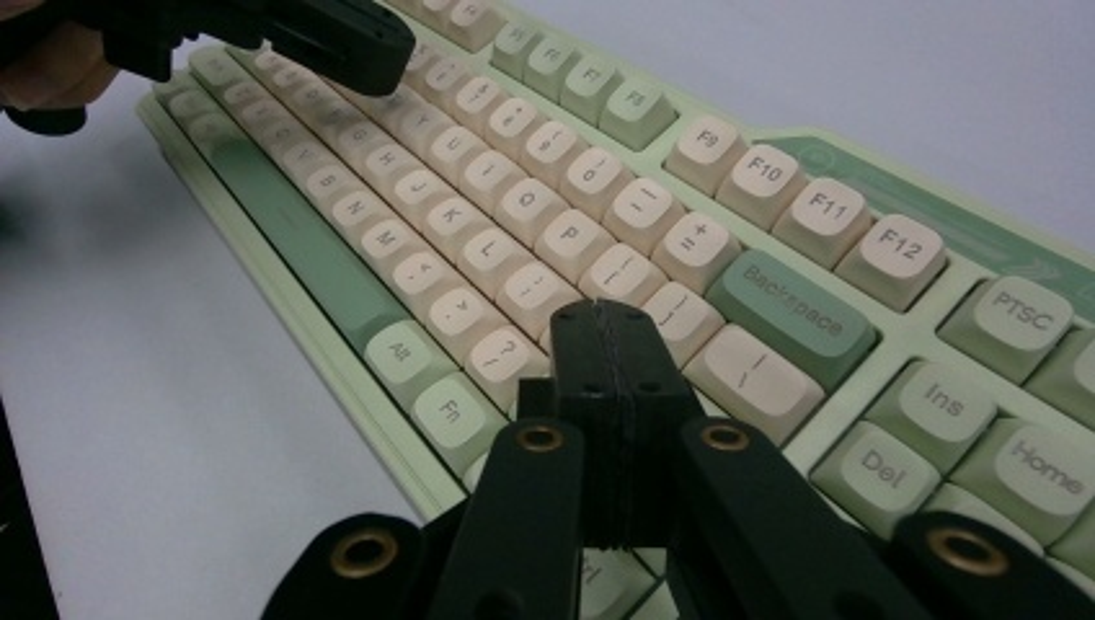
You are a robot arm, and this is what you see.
- Planning a pinch grasp on the green backspace key: how wide is it?
- 0.7 inches.
- Give an estimate of the overall length of the green backspace key.
- 1.4 inches.
- How far is the green backspace key from me, looking through this camera?
- 5.1 inches.
